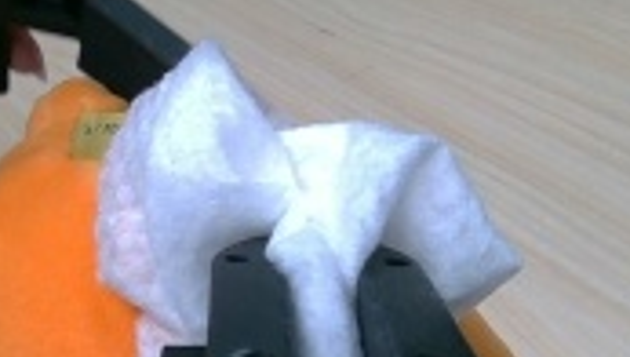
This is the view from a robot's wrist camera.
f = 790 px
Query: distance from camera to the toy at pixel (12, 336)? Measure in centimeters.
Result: 11.2 centimeters.
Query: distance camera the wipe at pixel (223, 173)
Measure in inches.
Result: 3.7 inches.
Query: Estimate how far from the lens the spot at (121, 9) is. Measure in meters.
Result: 0.184 meters.
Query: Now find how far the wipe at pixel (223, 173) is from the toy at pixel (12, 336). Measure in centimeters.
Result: 4.6 centimeters.
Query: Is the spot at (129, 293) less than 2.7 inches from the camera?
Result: No.
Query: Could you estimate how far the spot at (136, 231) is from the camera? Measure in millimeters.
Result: 106 millimeters.
